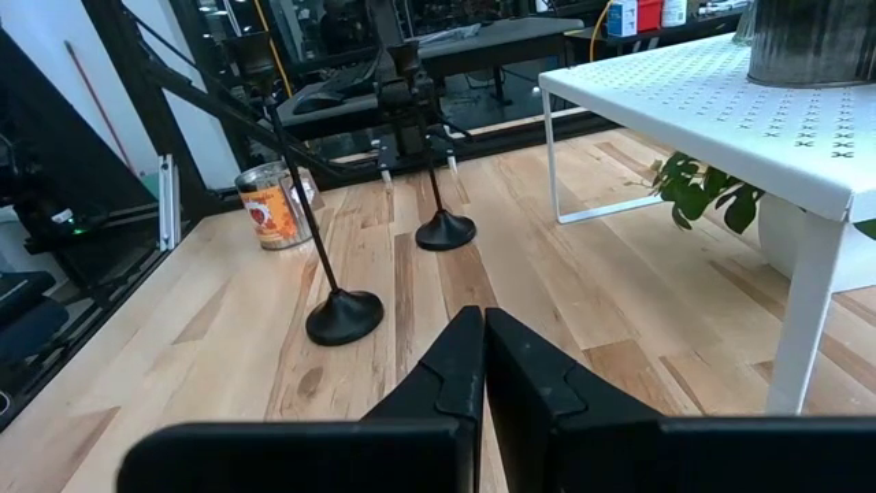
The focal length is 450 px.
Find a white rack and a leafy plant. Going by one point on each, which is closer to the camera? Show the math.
White rack: pixel (789, 137), depth ≈ 18.7 cm
Leafy plant: pixel (691, 184), depth ≈ 35.0 cm
Compare the depths: 18.7 < 35.0
Answer: white rack
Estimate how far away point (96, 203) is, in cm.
75.7
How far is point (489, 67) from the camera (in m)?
1.234
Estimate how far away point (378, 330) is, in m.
0.381
